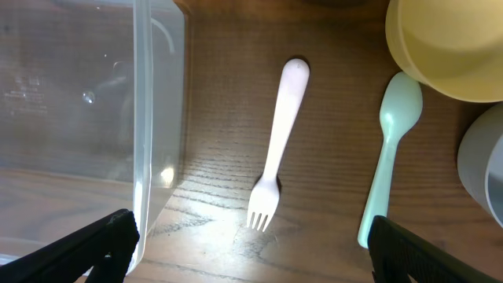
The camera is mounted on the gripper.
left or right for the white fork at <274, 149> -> Right, as far as I can tell.
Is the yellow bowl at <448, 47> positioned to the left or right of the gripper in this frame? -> My answer: right.
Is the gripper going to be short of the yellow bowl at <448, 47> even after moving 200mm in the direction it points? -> No
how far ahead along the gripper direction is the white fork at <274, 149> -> Around 127mm forward.
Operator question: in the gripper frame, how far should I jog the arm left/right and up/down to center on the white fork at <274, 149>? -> Go 21mm right and 29mm down.
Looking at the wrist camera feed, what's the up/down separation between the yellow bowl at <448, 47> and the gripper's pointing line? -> A correction of 55mm up.
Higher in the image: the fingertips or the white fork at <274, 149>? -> The white fork at <274, 149> is higher in the image.
